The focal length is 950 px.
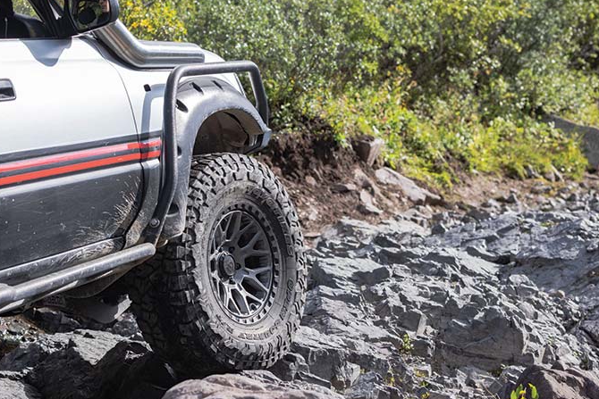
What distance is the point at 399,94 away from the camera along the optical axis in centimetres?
1268

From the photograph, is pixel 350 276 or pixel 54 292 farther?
pixel 350 276

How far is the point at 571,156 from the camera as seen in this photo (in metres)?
13.3

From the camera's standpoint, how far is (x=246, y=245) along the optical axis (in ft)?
14.9

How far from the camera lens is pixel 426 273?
21.6 feet

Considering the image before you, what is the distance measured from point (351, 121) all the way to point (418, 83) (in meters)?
3.68

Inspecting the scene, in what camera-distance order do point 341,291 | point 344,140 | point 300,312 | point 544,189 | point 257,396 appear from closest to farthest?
point 257,396 < point 300,312 < point 341,291 < point 344,140 < point 544,189

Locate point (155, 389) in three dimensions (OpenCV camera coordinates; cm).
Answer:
(-66, 87, 431)

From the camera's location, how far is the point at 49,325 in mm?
5904

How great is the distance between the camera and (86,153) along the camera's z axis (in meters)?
3.57

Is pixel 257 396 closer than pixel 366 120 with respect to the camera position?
Yes

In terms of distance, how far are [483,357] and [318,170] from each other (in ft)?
16.0

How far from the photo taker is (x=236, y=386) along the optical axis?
134 inches

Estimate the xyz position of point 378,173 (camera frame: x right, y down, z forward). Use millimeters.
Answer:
(873, -287, 10491)

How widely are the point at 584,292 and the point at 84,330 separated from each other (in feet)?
11.1

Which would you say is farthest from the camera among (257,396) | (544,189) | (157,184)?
(544,189)

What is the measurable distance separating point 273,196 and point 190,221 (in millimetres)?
552

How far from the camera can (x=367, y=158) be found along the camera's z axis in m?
10.4

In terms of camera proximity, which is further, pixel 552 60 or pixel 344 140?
pixel 552 60

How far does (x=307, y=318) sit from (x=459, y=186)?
253 inches

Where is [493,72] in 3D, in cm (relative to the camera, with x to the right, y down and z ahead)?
(302, -198, 1485)

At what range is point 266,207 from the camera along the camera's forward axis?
14.9 feet

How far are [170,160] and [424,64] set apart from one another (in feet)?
34.4
